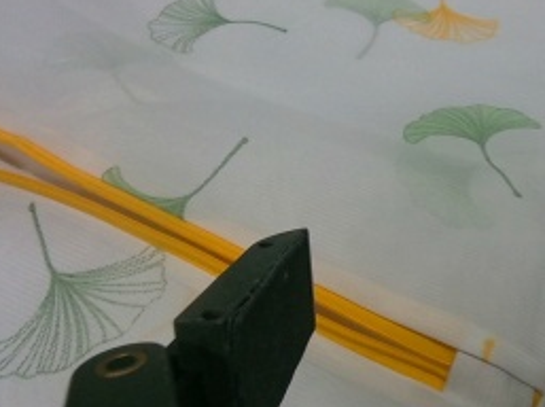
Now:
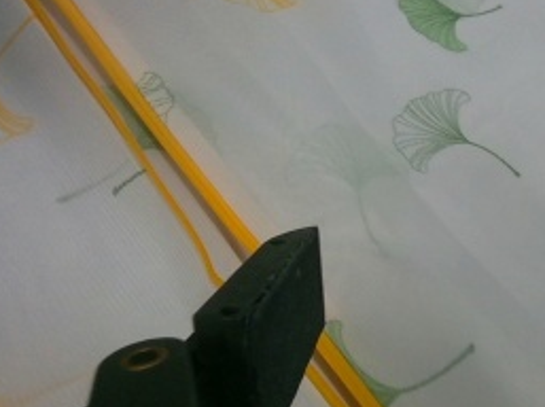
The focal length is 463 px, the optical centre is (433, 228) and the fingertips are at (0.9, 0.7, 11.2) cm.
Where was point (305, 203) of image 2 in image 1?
[59, 96]
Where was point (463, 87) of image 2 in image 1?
out of view
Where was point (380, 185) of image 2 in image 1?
[140, 67]
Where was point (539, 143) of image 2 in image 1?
[300, 3]
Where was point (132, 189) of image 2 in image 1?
out of view
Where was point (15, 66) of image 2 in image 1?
out of view
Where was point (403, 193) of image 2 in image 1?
[169, 70]
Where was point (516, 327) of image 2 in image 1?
[304, 128]
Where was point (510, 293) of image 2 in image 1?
[293, 109]
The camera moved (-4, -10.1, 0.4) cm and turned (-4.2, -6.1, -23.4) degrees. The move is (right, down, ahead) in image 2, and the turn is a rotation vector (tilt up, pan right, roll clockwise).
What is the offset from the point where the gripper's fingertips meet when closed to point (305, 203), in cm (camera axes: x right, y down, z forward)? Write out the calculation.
Same point in image 1: (59, 96)
Lens distortion: small
Corrected for the turn = (59, 96) rotated by (4.2, 6.1, 23.4) degrees = (207, -55)
Disparity in y = -55 − 203 = -258 px
Pixels from centre = -55 − 228 = -283 px
Depth = (focal length × move down − pixels from centre × move ahead) ÷ disparity = (463 × (-10.1) − (-283) × 0.4) ÷ (-258) = (-4676.3 − (-113.2)) ÷ (-258) = -4563.1 ÷ (-258) = 17.7 cm
Right of the camera = (x − centre x) × depth ÷ focal length = (305 − 433) × 17.7 ÷ 463 = -4.9 cm
Down from the camera = (y − centre y) × depth ÷ focal length = (203 − 228) × 17.7 ÷ 463 = -1.0 cm
From the fingertips = (right, down, depth) − fingertips = (-4.9, -1.0, 17.7) − (0.9, 0.7, 11.2) = (-5.8, -1.7, 6.5) cm
Would closing now pinch that exact spot? no
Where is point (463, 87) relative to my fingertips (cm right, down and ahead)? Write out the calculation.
Same point in image 1: out of view, so can't triangulate
Estimated depth ≈ 22.5 cm
Right of the camera = (x − centre x) × depth ÷ focal length = (463 − 433) × 22.5 ÷ 463 = 1.5 cm
Down from the camera = (y − centre y) × depth ÷ focal length = (87 − 228) × 22.5 ÷ 463 = -6.9 cm
From the fingertips = (right, down, depth) − fingertips = (1.5, -6.9, 22.5) − (0.9, 0.7, 11.2) = (0.6, -7.6, 11.3) cm
Would closing now pinch that exact spot? no
